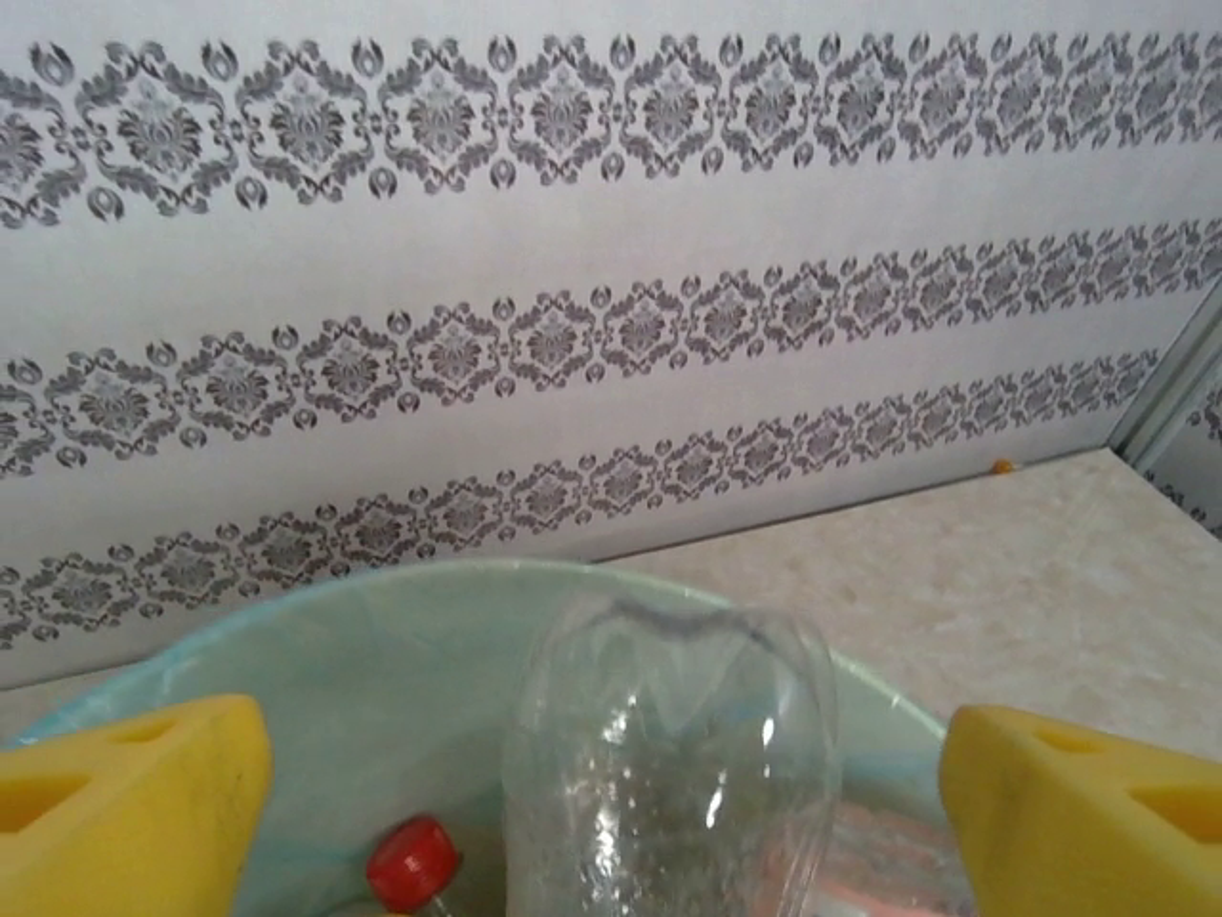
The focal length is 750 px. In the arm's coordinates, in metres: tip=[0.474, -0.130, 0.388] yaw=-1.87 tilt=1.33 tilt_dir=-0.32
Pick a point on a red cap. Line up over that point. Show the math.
Red cap: at (411, 866)
Where the gripper would land: below the image
Gap right in the image ≈ -0.049 m
Gap up in the image ≈ 0.061 m
Image right, in the arm's axes = (cos(yaw), sin(yaw)) = (cos(-1.87), sin(-1.87)) = (-0.295, -0.956)
Image up, in the arm's axes = (-sin(yaw), cos(yaw)) = (0.956, -0.295)
Move = gap right × image right + gap up × image up = -0.049 × (-0.295, -0.956) + 0.061 × (0.956, -0.295) = (0.073, 0.029) m
Target = tip + move = (0.474, -0.130) + (0.073, 0.029) = (0.547, -0.101) m
Distance to move = √(0.073² + 0.029²) = 0.079 m
Already lined up (within 0.02 m)? 0.079 ≥ 0.02, so no
